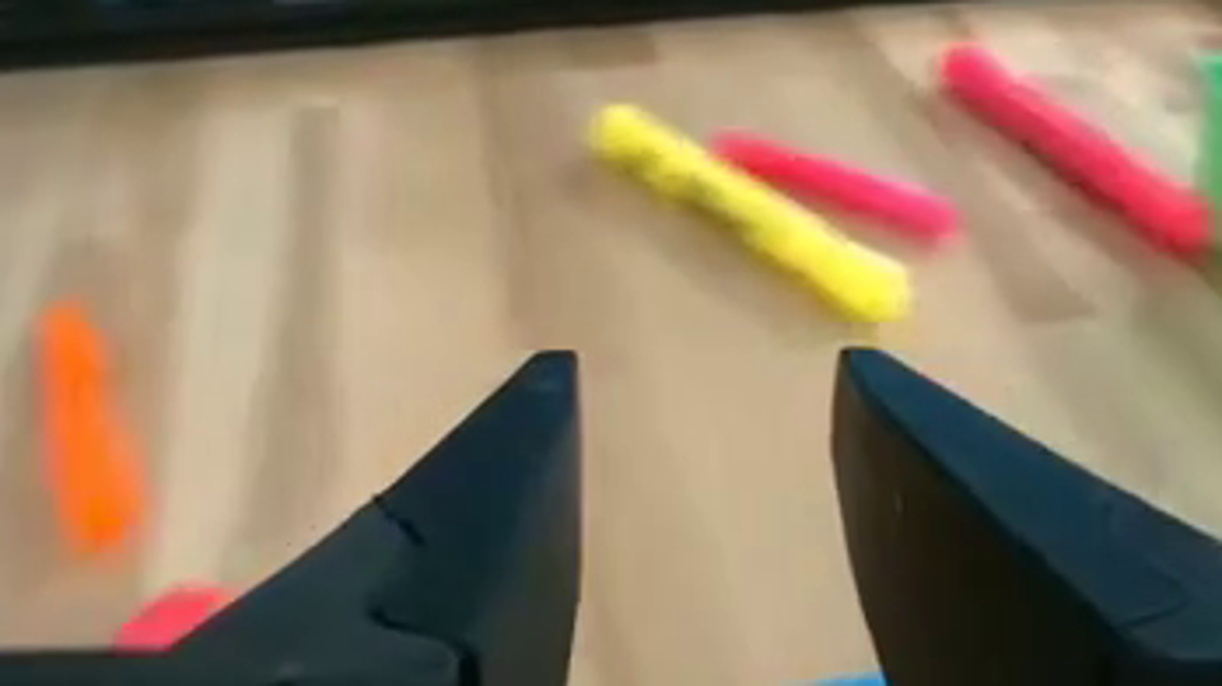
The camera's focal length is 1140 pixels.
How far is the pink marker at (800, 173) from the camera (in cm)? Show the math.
True size ≈ 8.6 cm
Edge pixels: (711, 144), (954, 225)
Size in pixels = sqrt((954 - 711)^2 + (225 - 144)^2) = 256 px
Depth = focal length * true size / size in pixels = 1140 * 8.6 / 256 = 38.3 cm
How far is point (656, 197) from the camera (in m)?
0.38
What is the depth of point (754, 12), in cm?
48.7
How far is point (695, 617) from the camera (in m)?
0.25
